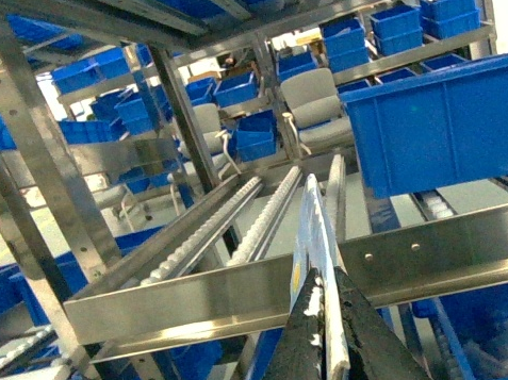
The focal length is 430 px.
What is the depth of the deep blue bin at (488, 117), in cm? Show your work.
True size ≈ 17.7 cm
Endpoints: (478, 61), (499, 176)
Apparent size = sqrt((499 - 478)^2 + (176 - 61)^2) = 117 px
Distance = focal length * true size / apparent size = 430 * 17.7 / 117 = 65.1 cm
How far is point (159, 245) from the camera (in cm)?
87.0
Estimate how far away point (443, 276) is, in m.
0.544
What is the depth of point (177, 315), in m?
0.613
